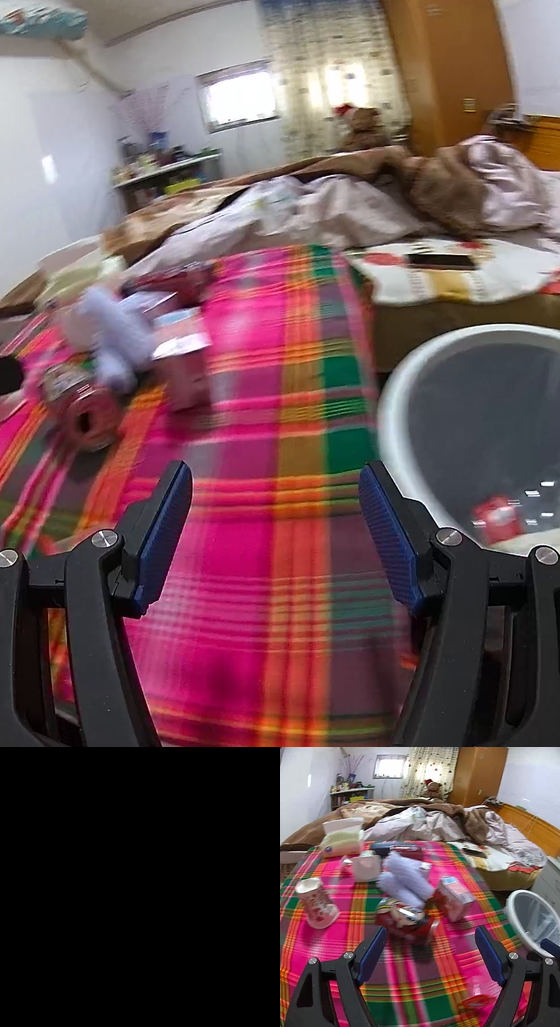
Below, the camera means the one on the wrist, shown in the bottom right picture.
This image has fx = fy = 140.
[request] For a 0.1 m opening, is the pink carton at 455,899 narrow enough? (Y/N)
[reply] Y
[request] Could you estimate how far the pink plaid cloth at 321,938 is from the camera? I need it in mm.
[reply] Approx. 167 mm
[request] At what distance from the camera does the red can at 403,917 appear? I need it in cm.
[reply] Approx. 17.9 cm
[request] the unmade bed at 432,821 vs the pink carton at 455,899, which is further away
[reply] The unmade bed
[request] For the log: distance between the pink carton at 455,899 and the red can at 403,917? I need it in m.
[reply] Approx. 0.095 m
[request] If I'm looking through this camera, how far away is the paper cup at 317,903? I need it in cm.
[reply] Approx. 16.1 cm
